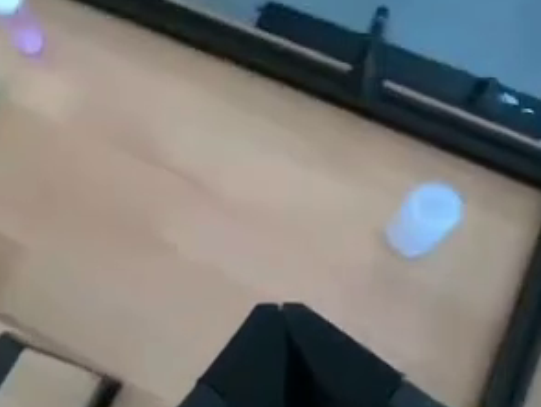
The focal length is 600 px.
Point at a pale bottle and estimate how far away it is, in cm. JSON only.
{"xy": [424, 218], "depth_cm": 35.8}
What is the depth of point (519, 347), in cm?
37.0
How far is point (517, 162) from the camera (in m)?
0.406
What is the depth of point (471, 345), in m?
0.385
